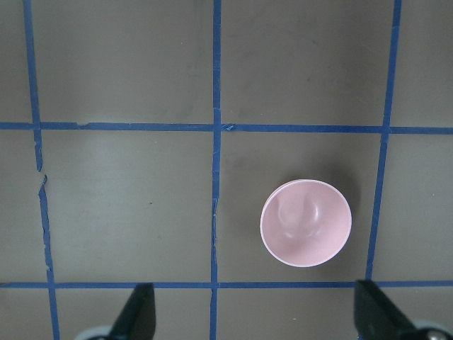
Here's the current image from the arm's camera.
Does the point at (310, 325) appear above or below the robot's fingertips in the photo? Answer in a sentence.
In the photo, the point at (310, 325) is below the robot's fingertips.
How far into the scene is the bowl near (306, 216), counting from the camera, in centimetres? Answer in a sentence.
The camera is 47.7 cm from the bowl near (306, 216).
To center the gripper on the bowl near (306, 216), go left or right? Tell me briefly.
Right, that's it.
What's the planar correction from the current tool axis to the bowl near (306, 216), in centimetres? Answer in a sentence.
The alignment correction needed for the bowl near (306, 216) in the tool frame is 9.9 cm to the right and 4.0 cm down.
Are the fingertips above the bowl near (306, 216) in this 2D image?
No.
